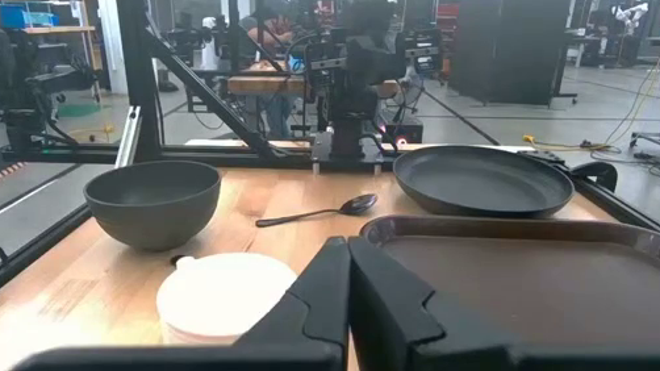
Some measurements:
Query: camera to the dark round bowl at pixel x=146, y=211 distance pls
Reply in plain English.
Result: The distance between the lens and the dark round bowl at pixel x=146, y=211 is 42.0 centimetres.
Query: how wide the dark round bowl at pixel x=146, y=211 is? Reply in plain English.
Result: The dark round bowl at pixel x=146, y=211 has a width of 12.8 centimetres.
